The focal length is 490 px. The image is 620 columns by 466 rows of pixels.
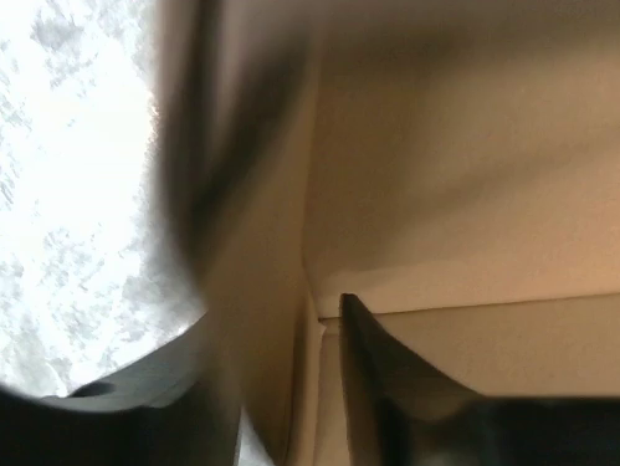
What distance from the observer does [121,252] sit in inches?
7.40

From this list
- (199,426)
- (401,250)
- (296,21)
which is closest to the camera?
(199,426)

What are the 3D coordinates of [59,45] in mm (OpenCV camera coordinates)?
(-84, -63, 164)

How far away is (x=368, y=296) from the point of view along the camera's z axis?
19.8cm

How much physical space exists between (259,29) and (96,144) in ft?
0.232

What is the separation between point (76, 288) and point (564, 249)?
19.5cm

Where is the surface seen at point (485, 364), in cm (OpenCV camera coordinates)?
(7.1, 5.3, 19.3)

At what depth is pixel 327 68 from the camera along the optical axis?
0.562ft

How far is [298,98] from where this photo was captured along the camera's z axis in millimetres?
174

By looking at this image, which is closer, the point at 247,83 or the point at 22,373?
the point at 247,83

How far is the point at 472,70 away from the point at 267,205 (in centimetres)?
8.8

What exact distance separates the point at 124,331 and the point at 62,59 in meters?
0.105

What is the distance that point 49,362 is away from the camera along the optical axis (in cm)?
20.2

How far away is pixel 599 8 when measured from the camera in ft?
0.540

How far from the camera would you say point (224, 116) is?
0.177 meters

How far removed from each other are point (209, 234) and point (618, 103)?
0.158 metres

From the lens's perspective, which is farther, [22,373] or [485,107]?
[22,373]

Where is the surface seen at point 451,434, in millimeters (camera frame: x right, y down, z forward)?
(12, 18, 42)

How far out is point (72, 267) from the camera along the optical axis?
0.620 ft

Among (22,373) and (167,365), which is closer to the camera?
(167,365)

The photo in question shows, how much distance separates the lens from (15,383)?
0.204m

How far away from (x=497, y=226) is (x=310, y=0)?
0.355 ft

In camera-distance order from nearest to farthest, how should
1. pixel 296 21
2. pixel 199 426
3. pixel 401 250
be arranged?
pixel 199 426 → pixel 296 21 → pixel 401 250
